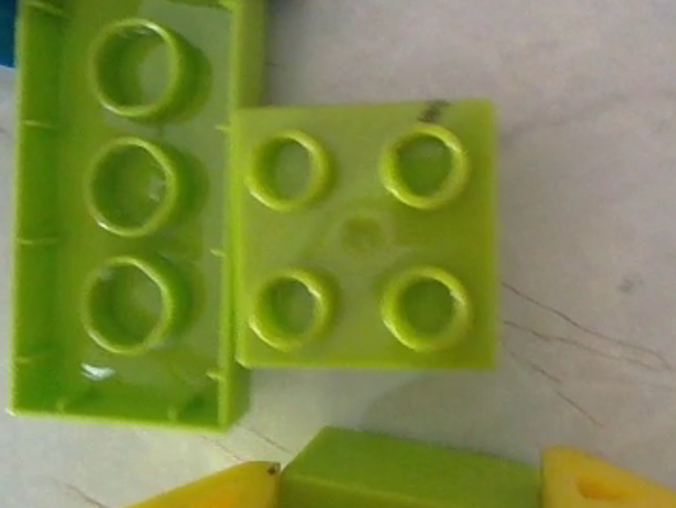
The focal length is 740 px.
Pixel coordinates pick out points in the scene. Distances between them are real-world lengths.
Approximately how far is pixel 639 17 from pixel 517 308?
0.04 meters

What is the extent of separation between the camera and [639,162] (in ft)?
0.32

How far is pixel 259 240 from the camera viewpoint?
88 millimetres

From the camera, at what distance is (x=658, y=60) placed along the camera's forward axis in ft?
0.31

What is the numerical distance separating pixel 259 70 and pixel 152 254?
0.094ft

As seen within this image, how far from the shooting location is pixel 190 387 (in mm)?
101

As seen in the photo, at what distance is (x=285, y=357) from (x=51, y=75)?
5.0 cm

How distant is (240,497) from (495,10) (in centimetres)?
7.1

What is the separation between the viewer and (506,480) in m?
0.09

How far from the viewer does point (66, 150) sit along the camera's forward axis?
10.2 centimetres

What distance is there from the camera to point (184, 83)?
9.6cm

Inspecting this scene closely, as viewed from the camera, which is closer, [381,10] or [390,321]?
[390,321]

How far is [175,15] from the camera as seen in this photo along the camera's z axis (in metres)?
0.10

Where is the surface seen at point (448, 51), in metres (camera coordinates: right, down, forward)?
(0.016, -0.028, 0.101)

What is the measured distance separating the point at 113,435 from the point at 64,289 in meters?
0.03

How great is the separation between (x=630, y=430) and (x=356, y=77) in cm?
6.2

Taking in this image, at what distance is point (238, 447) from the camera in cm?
11.2

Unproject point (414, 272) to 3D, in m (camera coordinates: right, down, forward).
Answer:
(0.009, 0.002, 0.082)

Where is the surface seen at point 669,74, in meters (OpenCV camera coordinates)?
(0.045, -0.024, 0.095)
